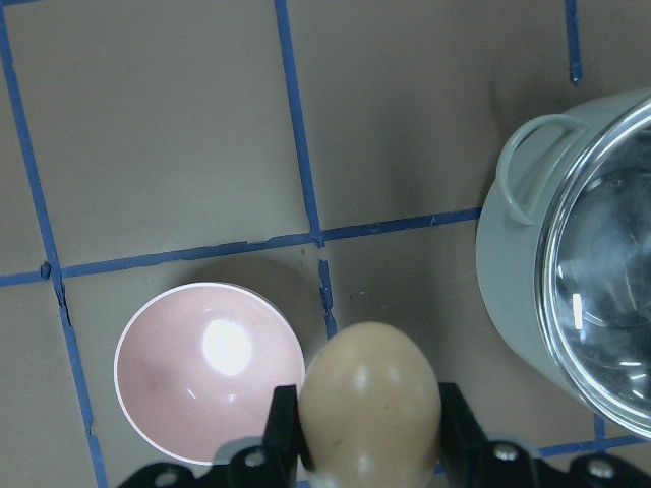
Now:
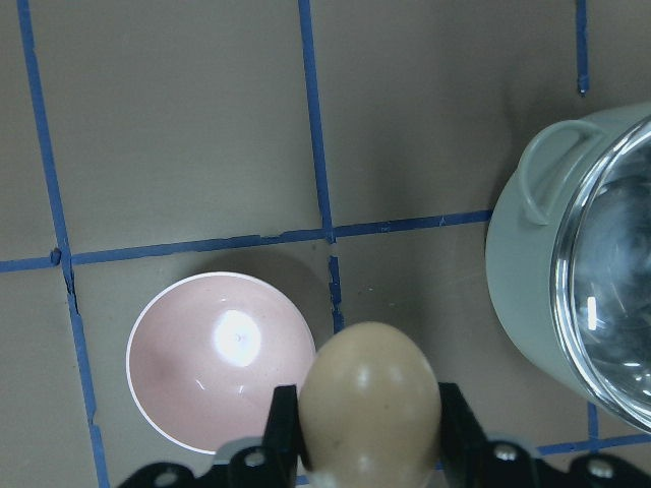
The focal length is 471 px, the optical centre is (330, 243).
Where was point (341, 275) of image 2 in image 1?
[330, 279]
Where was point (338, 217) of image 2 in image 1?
[326, 220]
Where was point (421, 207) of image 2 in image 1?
[409, 207]
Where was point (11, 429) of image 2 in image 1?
[12, 441]
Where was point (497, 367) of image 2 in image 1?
[495, 367]
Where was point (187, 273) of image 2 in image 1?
[175, 283]
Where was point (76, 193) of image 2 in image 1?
[63, 207]
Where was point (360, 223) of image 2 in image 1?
[348, 225]
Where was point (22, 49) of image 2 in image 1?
[2, 65]
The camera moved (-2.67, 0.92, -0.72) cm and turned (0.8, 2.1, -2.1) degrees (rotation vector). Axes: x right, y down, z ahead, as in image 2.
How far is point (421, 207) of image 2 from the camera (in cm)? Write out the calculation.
In image 1: (409, 207)
Lens distortion: small
Corrected for the turn = (409, 207) rotated by (-0.8, -2.1, 2.1) degrees = (392, 216)
Shift in x = 392 − 421 = -29 px
Pixels from centre = 392 − 330 = 62 px
Depth = (focal length × move right − pixels from centre × move ahead) ÷ shift = (471 × (-2.67) − 62 × (-0.72)) ÷ (-29) = (-1257.57 − (-44.64)) ÷ (-29) = -1212.93 ÷ (-29) = 41.8 cm
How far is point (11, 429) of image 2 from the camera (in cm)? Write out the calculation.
In image 1: (12, 441)
Lens distortion: small
Corrected for the turn = (12, 441) rotated by (-0.8, -2.1, 2.1) degrees = (-23, 442)
Shift in x = -23 − 11 = -34 px
Pixels from centre = -23 − 330 = -353 px
Depth = (focal length × move right − pixels from centre × move ahead) ÷ shift = (471 × (-2.67) − (-353) × (-0.72)) ÷ (-34) = (-1257.57 − 254.16) ÷ (-34) = -1511.73 ÷ (-34) = 44.5 cm
